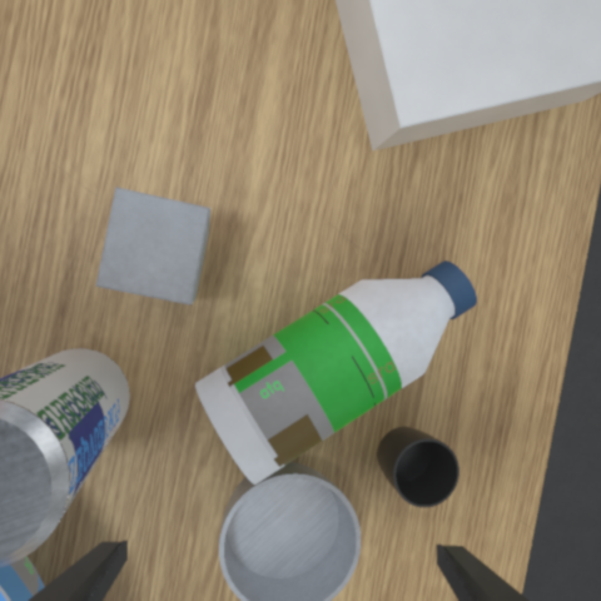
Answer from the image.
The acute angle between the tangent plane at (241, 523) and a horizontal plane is 0 degrees.
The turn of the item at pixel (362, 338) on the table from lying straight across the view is 31 degrees.
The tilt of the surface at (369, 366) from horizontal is 6 degrees.
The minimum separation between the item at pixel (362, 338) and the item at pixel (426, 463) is 0.029m.
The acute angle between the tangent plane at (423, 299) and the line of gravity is 53 degrees.
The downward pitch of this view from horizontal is 79 degrees.
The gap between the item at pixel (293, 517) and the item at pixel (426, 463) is 0.025m.
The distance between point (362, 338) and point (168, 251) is 0.102m.
